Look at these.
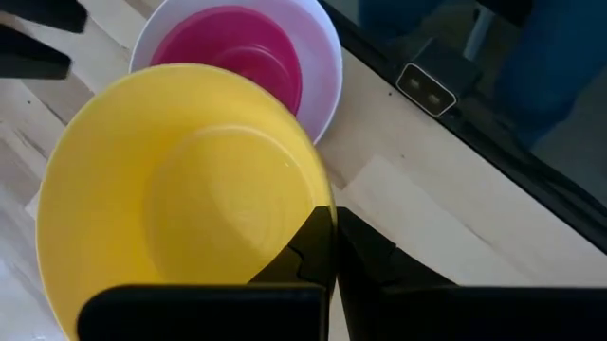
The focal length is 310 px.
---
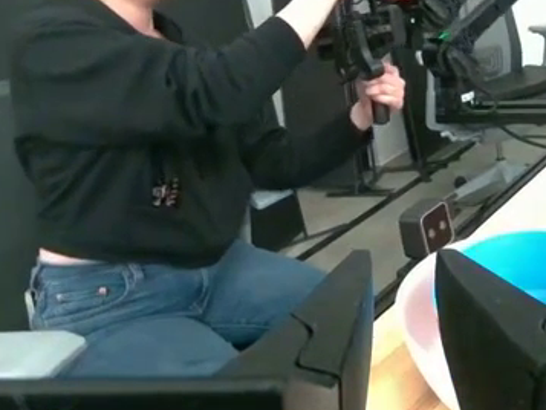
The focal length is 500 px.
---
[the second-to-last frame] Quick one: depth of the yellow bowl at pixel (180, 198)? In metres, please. 0.149
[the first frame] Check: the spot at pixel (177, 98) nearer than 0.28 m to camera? Yep
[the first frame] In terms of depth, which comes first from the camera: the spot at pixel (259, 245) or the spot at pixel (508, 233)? spot at pixel (259, 245)
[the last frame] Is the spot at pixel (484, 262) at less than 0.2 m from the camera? Nope
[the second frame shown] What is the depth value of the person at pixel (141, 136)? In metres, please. 0.672
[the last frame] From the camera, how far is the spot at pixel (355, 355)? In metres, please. 0.071
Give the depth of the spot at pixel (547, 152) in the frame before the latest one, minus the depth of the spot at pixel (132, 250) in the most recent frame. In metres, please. -0.503
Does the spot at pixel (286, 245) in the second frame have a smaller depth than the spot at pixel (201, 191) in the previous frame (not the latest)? Nope
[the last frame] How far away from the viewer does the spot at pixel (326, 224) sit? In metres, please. 3.181
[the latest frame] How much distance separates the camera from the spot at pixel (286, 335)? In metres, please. 0.069
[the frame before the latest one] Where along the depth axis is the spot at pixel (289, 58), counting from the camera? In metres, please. 0.238
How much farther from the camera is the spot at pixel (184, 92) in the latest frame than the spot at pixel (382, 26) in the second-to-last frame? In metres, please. 0.394
